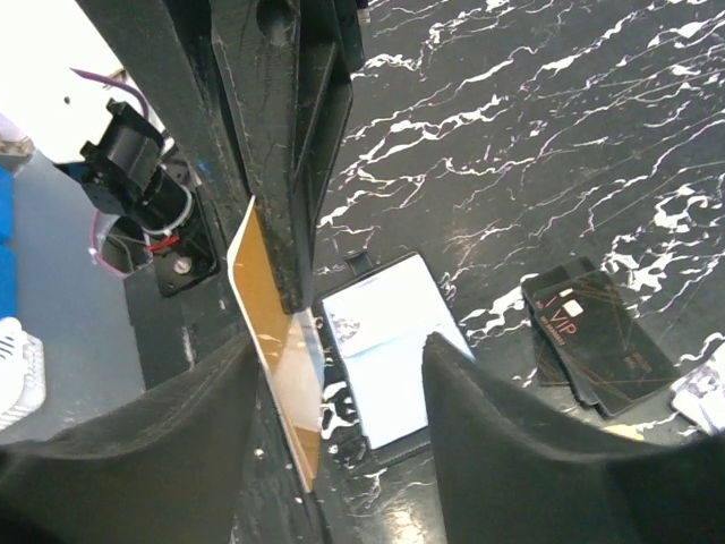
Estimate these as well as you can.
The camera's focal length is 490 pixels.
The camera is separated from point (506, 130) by 46.6 centimeters.
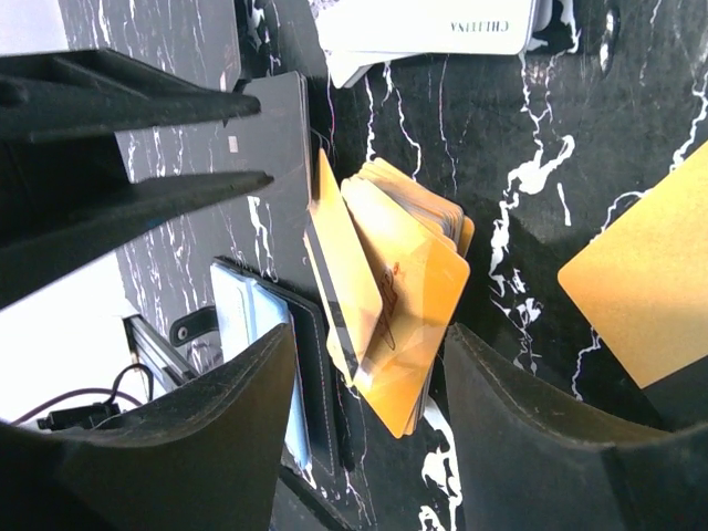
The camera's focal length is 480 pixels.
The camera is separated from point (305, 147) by 20.2 centimeters.
